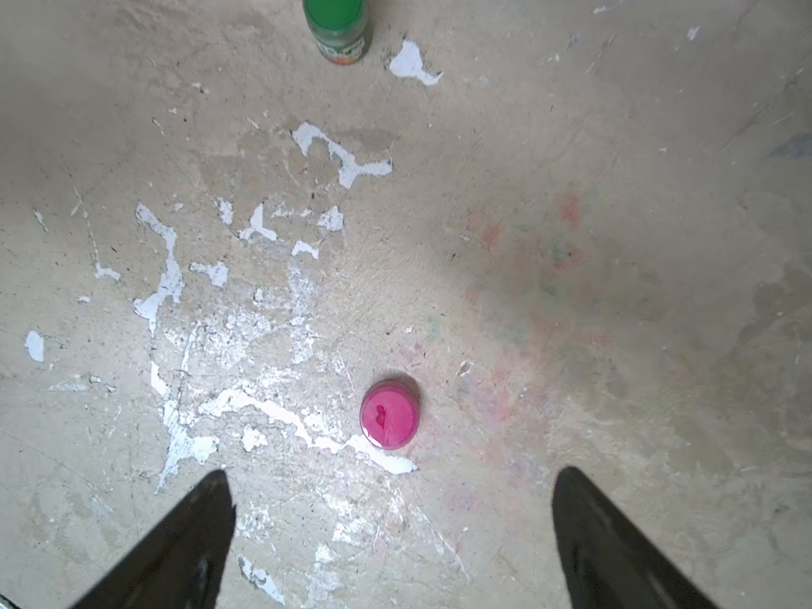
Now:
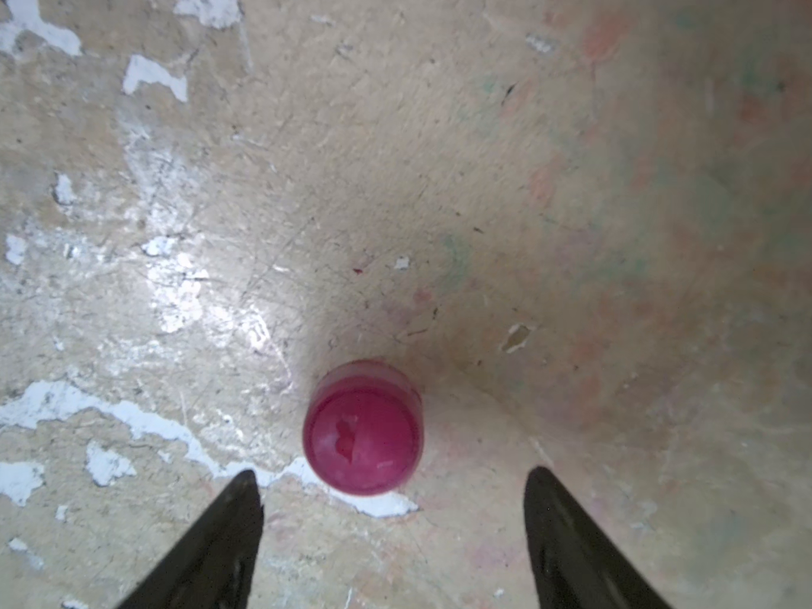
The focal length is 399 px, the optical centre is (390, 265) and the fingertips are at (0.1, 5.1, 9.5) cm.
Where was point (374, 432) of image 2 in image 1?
[396, 412]
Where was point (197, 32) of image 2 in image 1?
[325, 232]
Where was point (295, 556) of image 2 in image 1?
[347, 501]
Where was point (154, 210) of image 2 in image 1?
[297, 304]
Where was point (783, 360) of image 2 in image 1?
[599, 382]
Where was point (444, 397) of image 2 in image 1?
[430, 400]
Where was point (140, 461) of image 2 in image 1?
[270, 437]
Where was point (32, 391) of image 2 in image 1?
[222, 395]
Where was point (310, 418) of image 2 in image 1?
[364, 405]
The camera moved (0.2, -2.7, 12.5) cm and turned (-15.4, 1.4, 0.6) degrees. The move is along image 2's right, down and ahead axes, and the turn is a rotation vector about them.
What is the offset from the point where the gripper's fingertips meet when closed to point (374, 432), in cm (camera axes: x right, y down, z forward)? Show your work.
Match in image 1: (396, 412)
Lens distortion: small
Without the rotation = (396, 412) rotated by (15.4, -1.4, -0.6) degrees = (387, 299)
Parallax in y = 299 - 432 = -133 px
Pixels from centre = 299 - 265 = 34 px
Depth = (focal length * move down - pixels from centre * move ahead) / parallax = (399 * (-2.7) - 34 * 12.5) / (-133) = (-1077.3 - 425) / (-133) = -1502.3 / (-133) = 11.3 cm
Right of the camera ~ -0.4 cm
Down from the camera ~ 4.4 cm
From the fingertips = (right, down, depth) - fingertips = (-0.4, 4.4, 11.3) - (0.1, 5.1, 9.5) = (-0.5, -0.7, 1.8) cm
Is that point where the fingertips would close? no
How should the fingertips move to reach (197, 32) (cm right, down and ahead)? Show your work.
Match in image 1: (325, 232)
Lens distortion: small
Without the rotation = (325, 232) rotated by (15.4, -1.4, -0.6) degrees = (310, 119)
Parallax in x = 310 - 197 = 113 px
Pixels from centre = 310 - 390 = -80 px
Depth = (focal length * move right - pixels from centre * move ahead) / parallax = (399 * 0.2 - (-80) * 12.5) / 113 = (79.8 - (-1000)) / 113 = 1079.8 / 113 = 9.6 cm
Right of the camera ~ -4.6 cm
Down from the camera ~ -5.2 cm
From the fingertips = (right, down, depth) - fingertips = (-4.6, -5.2, 9.6) - (0.1, 5.1, 9.5) = (-4.7, -10.3, 0.1) cm
Is that point where the fingertips would close? no
